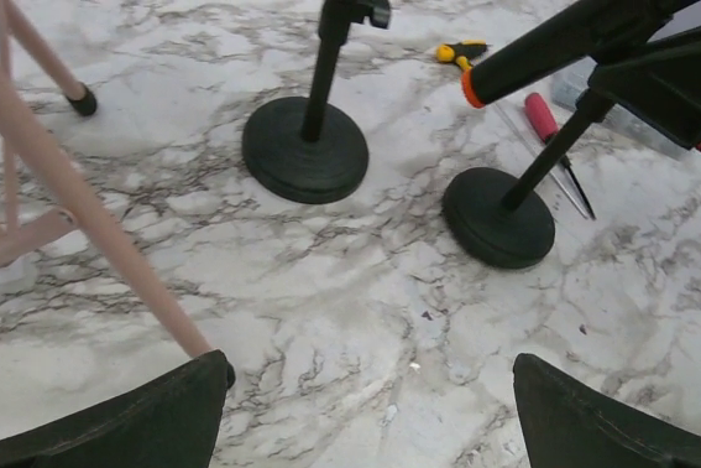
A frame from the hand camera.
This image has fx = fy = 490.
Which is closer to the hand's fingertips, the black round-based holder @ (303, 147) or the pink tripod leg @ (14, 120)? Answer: pink tripod leg
